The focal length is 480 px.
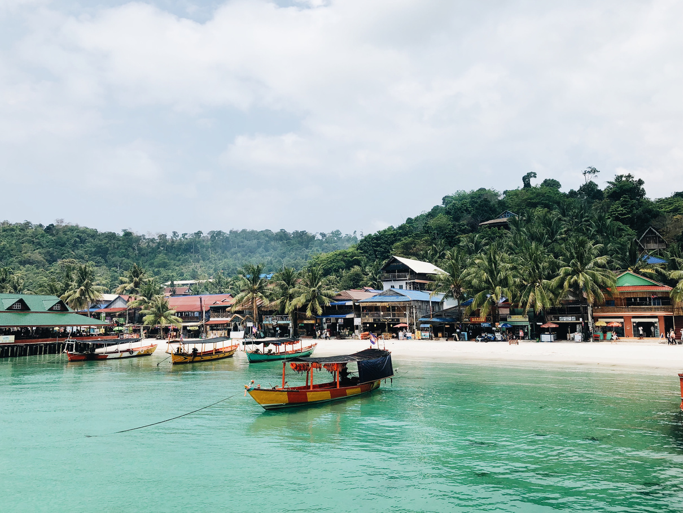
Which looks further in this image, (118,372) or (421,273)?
(421,273)

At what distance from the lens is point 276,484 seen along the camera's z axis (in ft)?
47.8

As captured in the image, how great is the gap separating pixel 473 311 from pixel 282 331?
29.5 m

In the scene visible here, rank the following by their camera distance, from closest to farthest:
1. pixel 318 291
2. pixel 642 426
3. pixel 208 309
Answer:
pixel 642 426
pixel 318 291
pixel 208 309

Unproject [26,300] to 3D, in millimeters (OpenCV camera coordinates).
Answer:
(-36844, 5122, 56219)

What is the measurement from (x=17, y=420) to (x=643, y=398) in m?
31.2

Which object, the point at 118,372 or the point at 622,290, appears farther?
the point at 622,290

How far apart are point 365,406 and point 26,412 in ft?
57.1

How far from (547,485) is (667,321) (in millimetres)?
47063

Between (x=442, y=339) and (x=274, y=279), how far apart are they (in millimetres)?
27404

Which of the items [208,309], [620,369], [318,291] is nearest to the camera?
[620,369]

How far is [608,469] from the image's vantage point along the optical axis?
1523 centimetres

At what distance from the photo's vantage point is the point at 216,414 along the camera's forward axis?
77.2 ft

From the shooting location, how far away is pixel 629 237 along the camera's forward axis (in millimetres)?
76062

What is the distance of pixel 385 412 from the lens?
2372 cm

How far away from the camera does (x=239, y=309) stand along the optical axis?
7338cm

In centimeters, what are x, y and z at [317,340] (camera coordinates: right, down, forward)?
(-317, 1114, 6338)

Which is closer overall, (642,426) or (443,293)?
(642,426)

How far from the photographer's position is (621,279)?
53.5 metres

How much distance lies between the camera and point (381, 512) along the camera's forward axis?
41.7 feet

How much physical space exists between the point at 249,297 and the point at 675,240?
63.9 meters

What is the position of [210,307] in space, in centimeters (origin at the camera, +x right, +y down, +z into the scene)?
(-2157, 831, 7894)

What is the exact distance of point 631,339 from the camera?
165 ft
